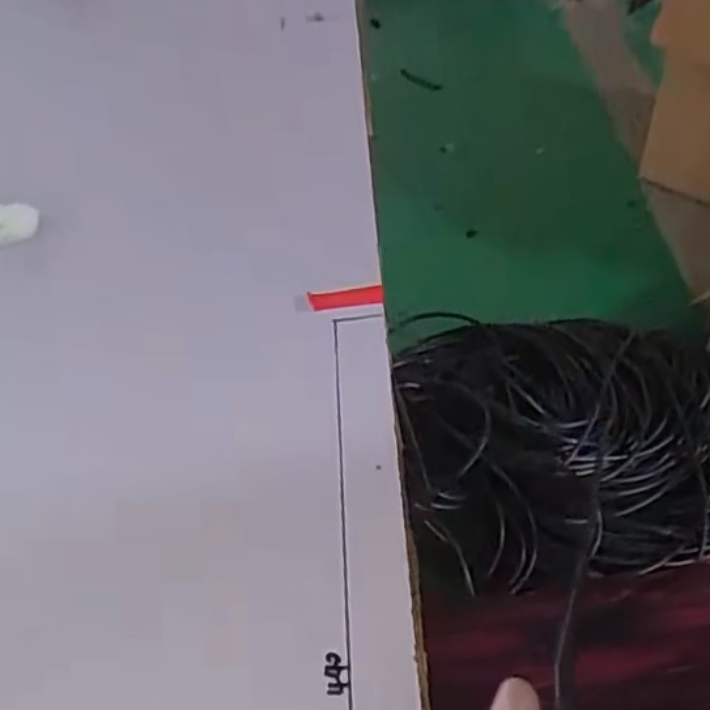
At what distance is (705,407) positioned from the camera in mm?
1138

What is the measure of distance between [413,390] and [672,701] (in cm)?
82.3

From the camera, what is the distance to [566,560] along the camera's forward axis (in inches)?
38.63

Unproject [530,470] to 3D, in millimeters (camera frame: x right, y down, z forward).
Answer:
(255, 169, 1038)

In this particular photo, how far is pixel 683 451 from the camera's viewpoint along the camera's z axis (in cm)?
109.0

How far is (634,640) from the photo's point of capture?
1.198 ft

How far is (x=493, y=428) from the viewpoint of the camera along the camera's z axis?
1.06 metres

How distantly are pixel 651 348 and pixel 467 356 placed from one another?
314mm

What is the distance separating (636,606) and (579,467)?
0.71 metres

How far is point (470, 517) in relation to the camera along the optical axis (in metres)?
1.00

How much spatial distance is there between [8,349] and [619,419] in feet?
2.75

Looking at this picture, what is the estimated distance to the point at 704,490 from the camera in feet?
3.44

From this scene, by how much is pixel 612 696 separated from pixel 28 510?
0.48 meters

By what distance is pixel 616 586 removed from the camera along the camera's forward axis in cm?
39.3

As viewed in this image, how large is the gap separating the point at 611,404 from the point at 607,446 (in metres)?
0.08

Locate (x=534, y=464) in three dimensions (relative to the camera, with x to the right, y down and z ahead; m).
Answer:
(0.262, 0.162, 1.046)

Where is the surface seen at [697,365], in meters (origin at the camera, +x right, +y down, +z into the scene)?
(0.605, 0.022, 1.263)

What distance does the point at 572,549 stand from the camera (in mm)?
993
